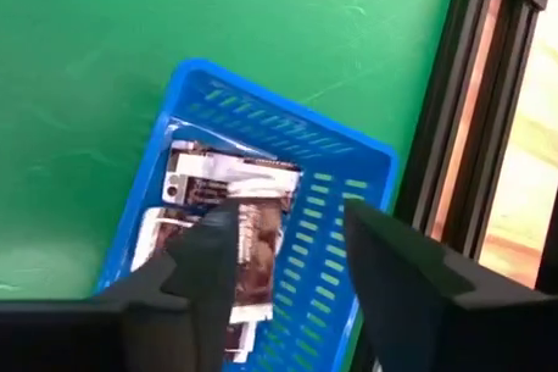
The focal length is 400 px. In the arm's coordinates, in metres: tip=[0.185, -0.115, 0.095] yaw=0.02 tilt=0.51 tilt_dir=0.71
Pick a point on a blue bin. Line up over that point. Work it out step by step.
Blue bin: pixel (347, 162)
Spot straight below the gripper: (209, 182)
Error right in the picture ≈ 0.068 m
Error up in the picture ≈ 0.010 m
Picture right, in the arm's axes = (cos(yaw), sin(yaw)) = (cos(0.02), sin(0.02)) = (1.000, 0.020)
Picture up, in the arm's axes = (-sin(yaw), cos(yaw)) = (-0.020, 1.000)
Move = error right * picture right + error up * picture up = 0.068 * (1.000, 0.020) + 0.010 * (-0.020, 1.000) = (0.068, 0.011) m
New position = tip + move = (0.185, -0.115) + (0.068, 0.011) = (0.253, -0.104) m
Length of the move = sqrt(0.068^2 + 0.011^2) = 0.069 m
Lined up to begin with (within 0.02 m)? 0.069 >= 0.02, so no
